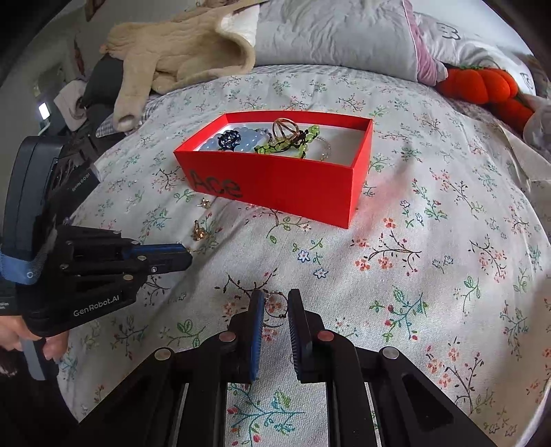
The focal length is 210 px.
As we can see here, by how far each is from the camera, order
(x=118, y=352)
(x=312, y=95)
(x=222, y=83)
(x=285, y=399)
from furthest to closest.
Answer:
(x=222, y=83) > (x=312, y=95) > (x=118, y=352) > (x=285, y=399)

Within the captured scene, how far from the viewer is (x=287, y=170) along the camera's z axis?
0.465ft

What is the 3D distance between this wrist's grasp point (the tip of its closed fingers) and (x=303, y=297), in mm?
19

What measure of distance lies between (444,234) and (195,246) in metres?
0.228

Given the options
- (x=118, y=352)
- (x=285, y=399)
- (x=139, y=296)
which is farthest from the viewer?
(x=139, y=296)

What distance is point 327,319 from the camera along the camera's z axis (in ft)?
0.412

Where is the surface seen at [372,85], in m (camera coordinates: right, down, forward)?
(0.200, -0.326, 0.319)

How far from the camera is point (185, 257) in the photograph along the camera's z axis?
0.164m

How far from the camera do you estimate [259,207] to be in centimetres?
19.3

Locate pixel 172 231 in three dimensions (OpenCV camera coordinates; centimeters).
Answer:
(-10.6, -1.1, 19.8)

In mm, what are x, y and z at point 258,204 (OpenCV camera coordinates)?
(-17, -35, 193)

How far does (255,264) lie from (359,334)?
0.088 m

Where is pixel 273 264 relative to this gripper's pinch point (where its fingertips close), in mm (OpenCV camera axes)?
(-3, -20, 25)

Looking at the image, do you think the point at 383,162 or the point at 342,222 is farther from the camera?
the point at 383,162

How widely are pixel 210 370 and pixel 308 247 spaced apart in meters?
0.116

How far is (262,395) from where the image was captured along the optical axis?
0.320 ft

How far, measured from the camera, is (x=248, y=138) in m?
0.199

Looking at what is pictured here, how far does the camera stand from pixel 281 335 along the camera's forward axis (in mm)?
123

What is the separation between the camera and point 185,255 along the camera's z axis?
16.3 cm

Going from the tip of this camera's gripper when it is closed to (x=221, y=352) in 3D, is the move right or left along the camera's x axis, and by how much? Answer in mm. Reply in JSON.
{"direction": "left", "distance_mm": 21}

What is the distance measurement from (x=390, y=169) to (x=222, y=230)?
187 mm

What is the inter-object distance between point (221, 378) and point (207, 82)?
0.652m

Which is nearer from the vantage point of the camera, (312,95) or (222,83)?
(312,95)

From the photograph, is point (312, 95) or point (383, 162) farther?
point (312, 95)

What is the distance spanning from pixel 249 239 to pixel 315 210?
57mm

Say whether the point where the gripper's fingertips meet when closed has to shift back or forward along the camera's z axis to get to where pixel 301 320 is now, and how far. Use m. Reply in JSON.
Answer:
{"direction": "back", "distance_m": 0.039}

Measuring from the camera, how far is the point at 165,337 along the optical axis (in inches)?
4.93
